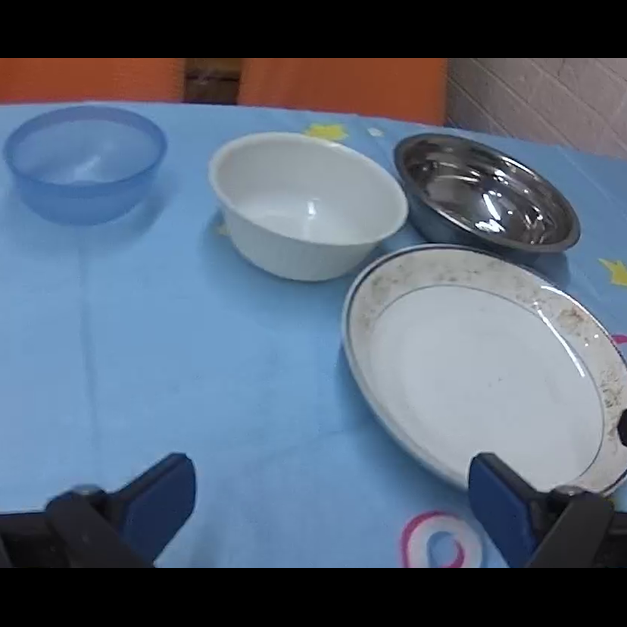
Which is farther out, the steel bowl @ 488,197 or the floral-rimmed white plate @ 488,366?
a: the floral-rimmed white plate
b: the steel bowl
b: the steel bowl
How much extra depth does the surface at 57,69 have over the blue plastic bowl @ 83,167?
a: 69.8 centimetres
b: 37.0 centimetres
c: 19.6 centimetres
b: 37.0 centimetres
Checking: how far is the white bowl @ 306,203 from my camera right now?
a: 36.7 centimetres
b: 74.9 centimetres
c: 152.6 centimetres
a: 36.7 centimetres
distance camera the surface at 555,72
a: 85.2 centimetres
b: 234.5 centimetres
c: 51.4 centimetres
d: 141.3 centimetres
a: 85.2 centimetres
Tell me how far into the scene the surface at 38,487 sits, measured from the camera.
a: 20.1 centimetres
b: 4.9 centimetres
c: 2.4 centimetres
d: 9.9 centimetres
a: 20.1 centimetres
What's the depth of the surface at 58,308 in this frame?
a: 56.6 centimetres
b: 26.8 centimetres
b: 26.8 centimetres
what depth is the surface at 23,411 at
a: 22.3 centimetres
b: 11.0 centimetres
a: 22.3 centimetres
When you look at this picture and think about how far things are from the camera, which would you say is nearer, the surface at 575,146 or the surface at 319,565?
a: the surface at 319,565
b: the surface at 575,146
a: the surface at 319,565
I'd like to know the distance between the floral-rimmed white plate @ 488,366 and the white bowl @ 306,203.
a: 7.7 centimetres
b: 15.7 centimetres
b: 15.7 centimetres
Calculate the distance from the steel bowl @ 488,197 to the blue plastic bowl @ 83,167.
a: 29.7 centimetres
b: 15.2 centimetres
a: 29.7 centimetres
